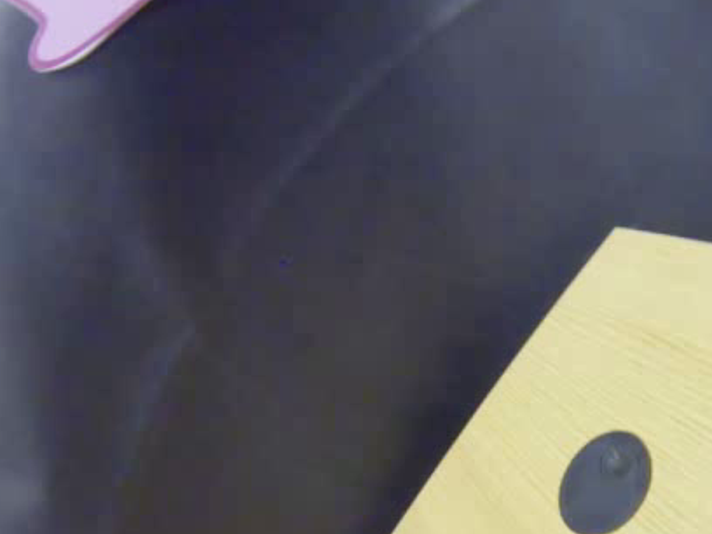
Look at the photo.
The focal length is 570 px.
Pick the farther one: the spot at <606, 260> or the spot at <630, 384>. spot at <606, 260>
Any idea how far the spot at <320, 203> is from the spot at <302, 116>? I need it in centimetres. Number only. 6.0
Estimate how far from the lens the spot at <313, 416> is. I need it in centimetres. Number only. 34.3
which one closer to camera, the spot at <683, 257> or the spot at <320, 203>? spot at <683, 257>
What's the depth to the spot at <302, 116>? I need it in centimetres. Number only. 32.1
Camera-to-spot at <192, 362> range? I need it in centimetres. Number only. 32.0
